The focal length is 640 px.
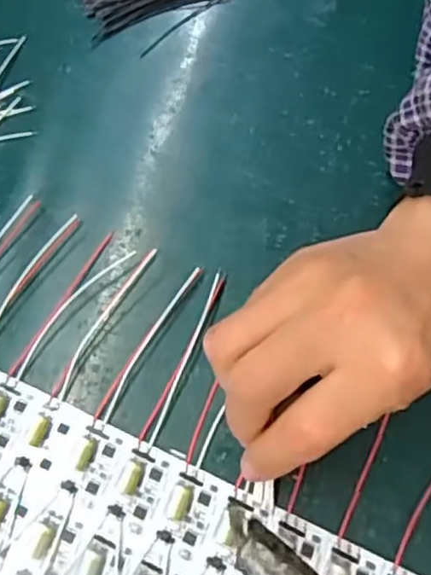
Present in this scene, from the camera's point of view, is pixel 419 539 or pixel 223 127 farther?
pixel 223 127

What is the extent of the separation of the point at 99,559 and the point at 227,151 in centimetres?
19.5

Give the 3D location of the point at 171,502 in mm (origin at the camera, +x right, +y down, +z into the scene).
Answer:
(-18, 84, 282)

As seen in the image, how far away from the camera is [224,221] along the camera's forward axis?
0.323 m

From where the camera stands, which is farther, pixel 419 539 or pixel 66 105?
pixel 66 105

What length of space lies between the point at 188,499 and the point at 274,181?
0.153 metres

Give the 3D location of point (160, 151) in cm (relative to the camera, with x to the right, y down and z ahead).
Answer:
(-3.0, -7.4, 33.7)

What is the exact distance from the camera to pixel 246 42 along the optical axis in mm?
357

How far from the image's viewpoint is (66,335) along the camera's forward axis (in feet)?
1.020

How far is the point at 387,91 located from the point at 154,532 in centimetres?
24.6

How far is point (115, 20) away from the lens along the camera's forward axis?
36.1cm

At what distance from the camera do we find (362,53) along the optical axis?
0.352 m

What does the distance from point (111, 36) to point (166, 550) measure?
268mm

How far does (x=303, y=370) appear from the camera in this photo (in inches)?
9.44

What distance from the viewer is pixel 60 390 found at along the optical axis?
30.3 cm

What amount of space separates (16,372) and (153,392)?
6.4 cm

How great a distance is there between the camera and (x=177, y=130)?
1.117 feet

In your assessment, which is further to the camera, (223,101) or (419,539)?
(223,101)

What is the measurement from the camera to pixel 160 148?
33.8cm

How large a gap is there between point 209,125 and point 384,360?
0.174 metres

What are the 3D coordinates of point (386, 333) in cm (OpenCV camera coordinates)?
(5.7, 1.4, 22.4)
